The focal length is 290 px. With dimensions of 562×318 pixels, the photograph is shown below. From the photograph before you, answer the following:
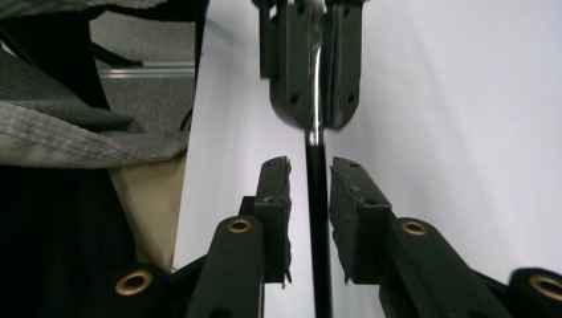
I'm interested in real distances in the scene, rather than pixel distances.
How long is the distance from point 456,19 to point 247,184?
0.987 ft

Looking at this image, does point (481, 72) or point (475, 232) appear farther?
point (481, 72)

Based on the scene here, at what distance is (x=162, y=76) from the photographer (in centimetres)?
111.0

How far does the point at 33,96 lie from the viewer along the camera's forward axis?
0.324 metres

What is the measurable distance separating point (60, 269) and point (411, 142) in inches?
12.81

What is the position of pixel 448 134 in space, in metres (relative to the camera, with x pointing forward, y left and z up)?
(0.238, -0.140, 0.020)

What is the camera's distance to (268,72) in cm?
9.6

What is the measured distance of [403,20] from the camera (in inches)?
12.54

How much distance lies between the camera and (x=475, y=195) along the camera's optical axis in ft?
0.688

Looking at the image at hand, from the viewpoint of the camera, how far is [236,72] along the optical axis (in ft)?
0.910

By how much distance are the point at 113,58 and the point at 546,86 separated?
1237 mm

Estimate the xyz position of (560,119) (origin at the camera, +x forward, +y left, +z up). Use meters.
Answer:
(0.245, -0.239, 0.033)

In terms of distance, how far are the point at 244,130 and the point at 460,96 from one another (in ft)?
0.648

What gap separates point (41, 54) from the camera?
0.381 meters

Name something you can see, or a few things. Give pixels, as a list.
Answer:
- slim brush [318,219]

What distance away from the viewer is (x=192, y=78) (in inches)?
43.26

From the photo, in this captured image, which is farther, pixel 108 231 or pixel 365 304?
pixel 108 231

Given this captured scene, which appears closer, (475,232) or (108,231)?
(475,232)
